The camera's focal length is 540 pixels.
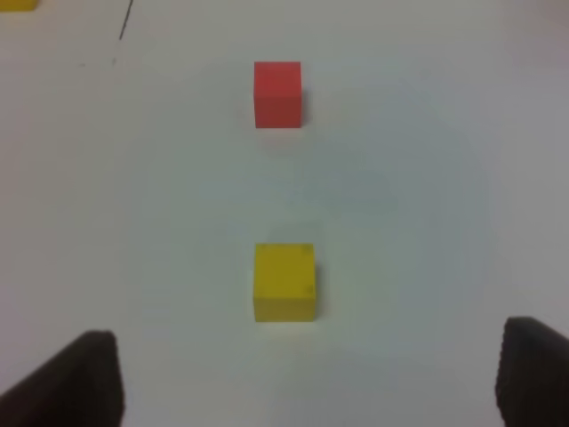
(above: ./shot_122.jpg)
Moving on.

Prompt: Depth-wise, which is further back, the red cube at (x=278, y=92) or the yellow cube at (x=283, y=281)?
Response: red cube

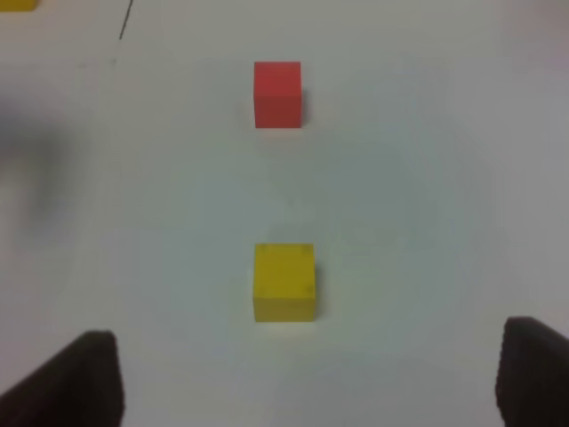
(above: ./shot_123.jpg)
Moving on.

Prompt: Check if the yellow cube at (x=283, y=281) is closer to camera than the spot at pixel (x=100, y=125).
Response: yes

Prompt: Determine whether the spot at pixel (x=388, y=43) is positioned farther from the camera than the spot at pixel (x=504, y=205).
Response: yes

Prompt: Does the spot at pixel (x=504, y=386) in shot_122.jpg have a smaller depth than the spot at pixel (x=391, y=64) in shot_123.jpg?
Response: yes

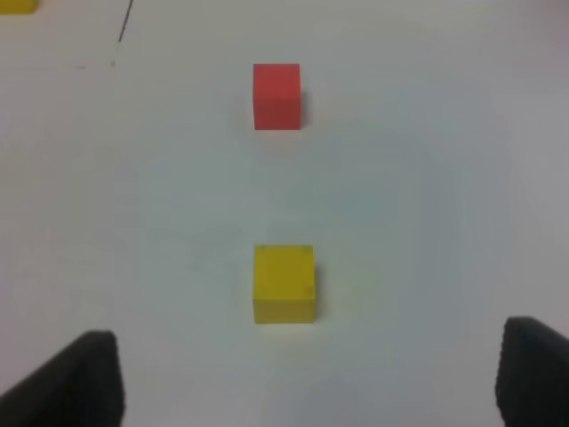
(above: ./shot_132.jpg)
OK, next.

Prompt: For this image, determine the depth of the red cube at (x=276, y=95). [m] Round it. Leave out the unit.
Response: 0.44

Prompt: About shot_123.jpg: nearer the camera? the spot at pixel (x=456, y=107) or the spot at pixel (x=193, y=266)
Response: spot at pixel (x=193, y=266)

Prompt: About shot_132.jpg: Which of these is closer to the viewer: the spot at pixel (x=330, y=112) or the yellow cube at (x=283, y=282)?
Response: yellow cube at (x=283, y=282)

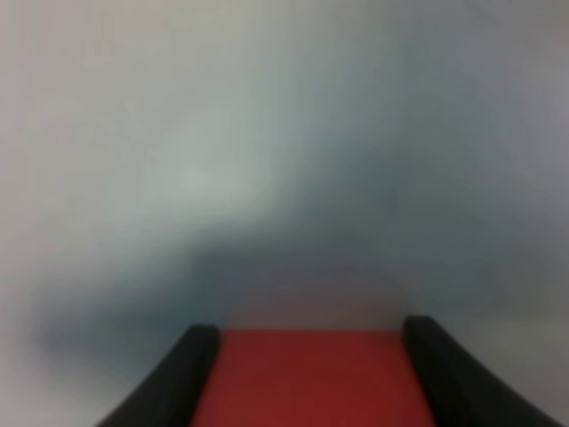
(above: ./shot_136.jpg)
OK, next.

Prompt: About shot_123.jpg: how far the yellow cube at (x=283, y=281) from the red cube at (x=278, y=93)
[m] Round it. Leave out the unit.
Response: 0.17

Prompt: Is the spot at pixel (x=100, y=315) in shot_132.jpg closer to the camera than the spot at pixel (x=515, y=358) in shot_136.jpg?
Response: no

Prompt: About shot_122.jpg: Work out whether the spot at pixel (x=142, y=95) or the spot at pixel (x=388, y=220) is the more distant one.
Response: spot at pixel (x=142, y=95)

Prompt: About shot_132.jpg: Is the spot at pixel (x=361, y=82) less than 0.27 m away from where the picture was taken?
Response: no

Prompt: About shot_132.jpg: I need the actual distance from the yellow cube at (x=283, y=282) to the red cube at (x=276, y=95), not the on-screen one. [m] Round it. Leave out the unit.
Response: 0.17

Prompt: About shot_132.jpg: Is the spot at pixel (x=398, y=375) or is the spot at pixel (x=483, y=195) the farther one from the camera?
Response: spot at pixel (x=483, y=195)

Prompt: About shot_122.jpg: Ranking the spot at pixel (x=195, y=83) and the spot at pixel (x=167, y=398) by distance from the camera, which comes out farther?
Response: spot at pixel (x=195, y=83)

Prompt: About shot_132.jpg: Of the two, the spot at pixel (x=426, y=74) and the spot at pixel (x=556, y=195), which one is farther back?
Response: spot at pixel (x=426, y=74)

